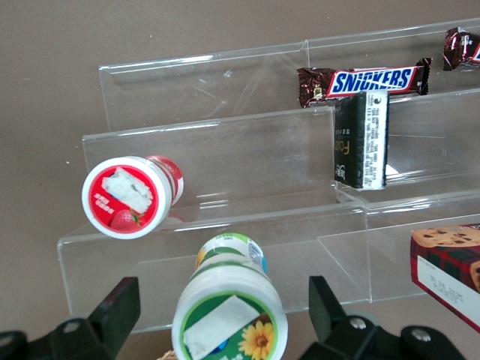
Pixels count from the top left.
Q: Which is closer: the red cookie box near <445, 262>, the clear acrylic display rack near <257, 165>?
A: red cookie box
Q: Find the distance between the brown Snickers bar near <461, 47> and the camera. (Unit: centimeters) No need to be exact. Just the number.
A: 31
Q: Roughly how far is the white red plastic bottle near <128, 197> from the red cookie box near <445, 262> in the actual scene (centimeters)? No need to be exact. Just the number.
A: 20
